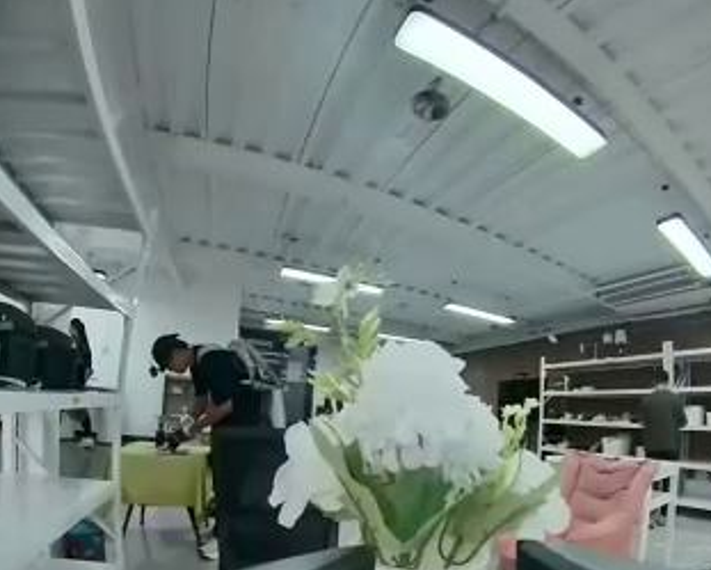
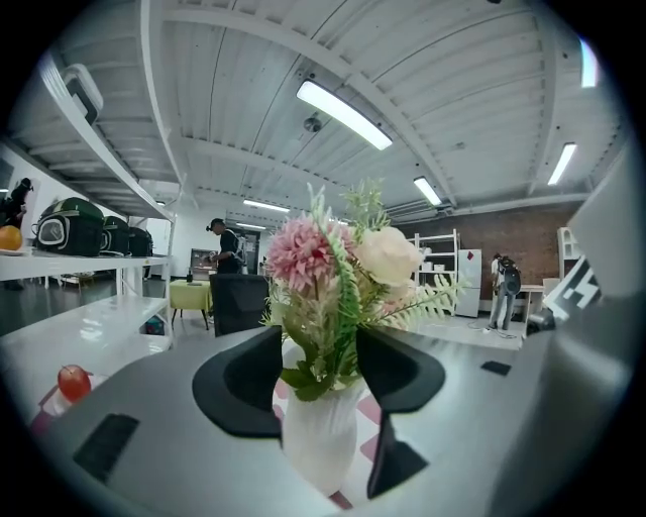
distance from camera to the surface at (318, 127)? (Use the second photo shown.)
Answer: 136 centimetres
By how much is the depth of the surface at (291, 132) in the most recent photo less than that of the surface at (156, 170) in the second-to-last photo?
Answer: 123 centimetres
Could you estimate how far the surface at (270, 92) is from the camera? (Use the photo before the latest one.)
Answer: 224 centimetres
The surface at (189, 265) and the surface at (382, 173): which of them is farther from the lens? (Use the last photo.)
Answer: The surface at (189, 265)
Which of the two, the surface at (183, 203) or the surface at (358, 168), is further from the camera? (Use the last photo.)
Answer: The surface at (183, 203)
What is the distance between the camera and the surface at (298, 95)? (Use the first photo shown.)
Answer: 225 centimetres
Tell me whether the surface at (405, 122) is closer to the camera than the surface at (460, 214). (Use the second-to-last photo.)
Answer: Yes
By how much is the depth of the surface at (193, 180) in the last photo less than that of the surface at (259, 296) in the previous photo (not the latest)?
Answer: 277 centimetres
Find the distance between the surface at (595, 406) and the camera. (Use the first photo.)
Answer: 384 centimetres
